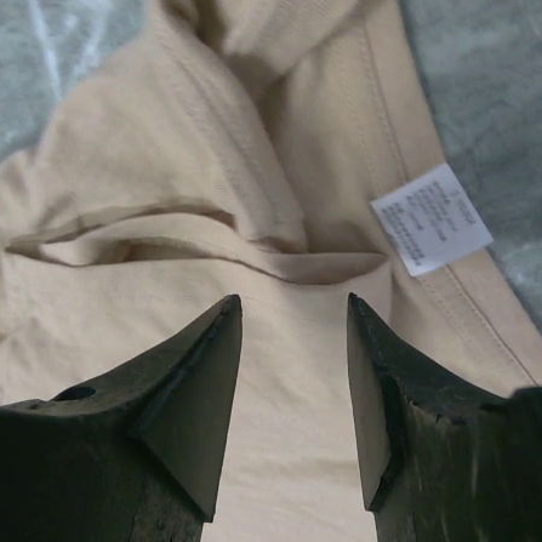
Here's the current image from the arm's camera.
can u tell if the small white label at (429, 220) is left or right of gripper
right
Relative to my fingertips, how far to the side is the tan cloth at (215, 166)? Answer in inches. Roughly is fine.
left: 1 inch
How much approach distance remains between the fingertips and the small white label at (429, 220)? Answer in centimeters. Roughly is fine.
3 centimeters
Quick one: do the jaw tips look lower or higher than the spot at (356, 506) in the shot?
higher
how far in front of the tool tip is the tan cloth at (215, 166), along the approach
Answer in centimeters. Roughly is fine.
4 centimeters
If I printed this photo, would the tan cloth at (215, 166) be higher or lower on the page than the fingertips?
higher
